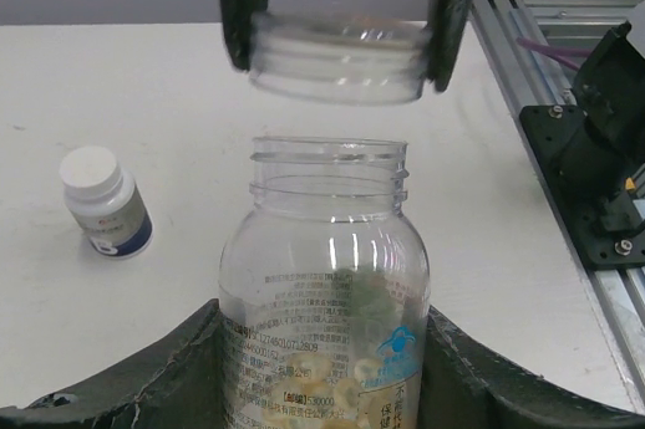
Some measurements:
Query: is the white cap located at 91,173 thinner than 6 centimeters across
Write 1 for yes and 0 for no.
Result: 1
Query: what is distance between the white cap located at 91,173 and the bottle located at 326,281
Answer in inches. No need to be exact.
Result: Looks like 12 inches.
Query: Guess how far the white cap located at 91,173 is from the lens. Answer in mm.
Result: 334 millimeters or so.
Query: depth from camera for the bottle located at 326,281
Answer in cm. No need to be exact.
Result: The bottle located at 326,281 sits about 10 centimeters away.
